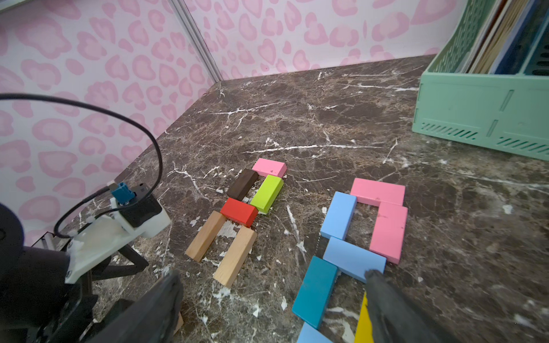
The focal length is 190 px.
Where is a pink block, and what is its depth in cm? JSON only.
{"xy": [387, 237], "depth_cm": 21.4}
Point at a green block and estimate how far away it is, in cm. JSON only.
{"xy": [266, 195], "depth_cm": 31.5}
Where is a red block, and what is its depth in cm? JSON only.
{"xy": [241, 212], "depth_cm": 31.1}
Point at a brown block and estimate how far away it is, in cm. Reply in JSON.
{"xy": [210, 229], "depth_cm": 31.3}
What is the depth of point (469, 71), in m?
0.233
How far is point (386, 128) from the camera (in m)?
0.330
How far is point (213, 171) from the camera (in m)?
0.433
